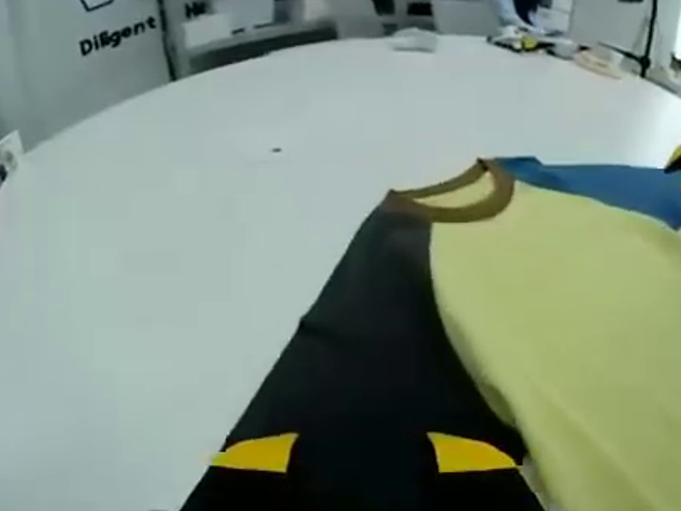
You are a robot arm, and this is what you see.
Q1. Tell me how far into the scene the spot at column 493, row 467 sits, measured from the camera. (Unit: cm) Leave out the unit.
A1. 7.6

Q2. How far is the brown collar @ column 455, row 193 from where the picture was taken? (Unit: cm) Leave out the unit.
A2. 30.7

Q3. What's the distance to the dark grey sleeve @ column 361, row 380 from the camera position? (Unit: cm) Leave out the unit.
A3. 18.3

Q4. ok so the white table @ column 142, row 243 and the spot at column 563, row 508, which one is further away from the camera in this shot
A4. white table @ column 142, row 243

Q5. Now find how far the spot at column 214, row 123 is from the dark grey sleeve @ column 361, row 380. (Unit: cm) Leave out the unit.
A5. 43.8

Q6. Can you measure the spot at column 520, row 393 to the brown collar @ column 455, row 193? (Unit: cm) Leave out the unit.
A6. 19.2

